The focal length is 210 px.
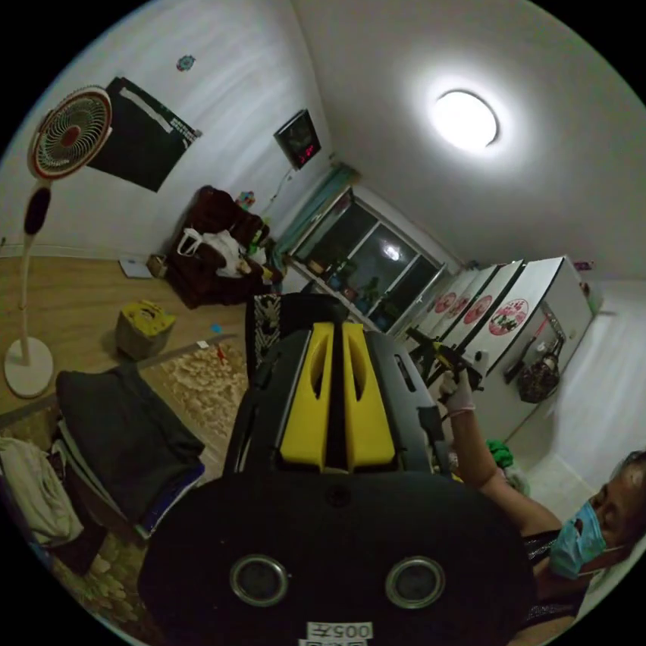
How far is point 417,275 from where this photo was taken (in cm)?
556.1

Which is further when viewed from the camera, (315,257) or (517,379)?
(315,257)

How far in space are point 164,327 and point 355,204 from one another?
17.899 ft

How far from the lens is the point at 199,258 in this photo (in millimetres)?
3153

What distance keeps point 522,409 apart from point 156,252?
614.5 centimetres

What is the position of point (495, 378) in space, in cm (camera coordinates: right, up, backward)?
(210.4, -65.5, -203.2)

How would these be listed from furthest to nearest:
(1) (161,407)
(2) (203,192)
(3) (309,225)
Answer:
(3) (309,225) → (2) (203,192) → (1) (161,407)

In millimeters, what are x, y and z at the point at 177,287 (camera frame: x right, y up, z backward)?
(-2471, 627, -3186)

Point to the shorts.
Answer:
(267, 323)

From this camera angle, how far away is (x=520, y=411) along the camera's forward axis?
1.873 meters

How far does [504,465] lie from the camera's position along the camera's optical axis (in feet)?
4.065

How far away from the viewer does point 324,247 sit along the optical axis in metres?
5.706

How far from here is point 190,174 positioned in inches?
99.12

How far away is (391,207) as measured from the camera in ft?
17.215

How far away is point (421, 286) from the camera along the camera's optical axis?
18.253 feet

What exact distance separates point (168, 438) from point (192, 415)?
1.470 ft

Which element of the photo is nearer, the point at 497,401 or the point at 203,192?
the point at 497,401

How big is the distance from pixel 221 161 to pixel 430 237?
525.5 centimetres
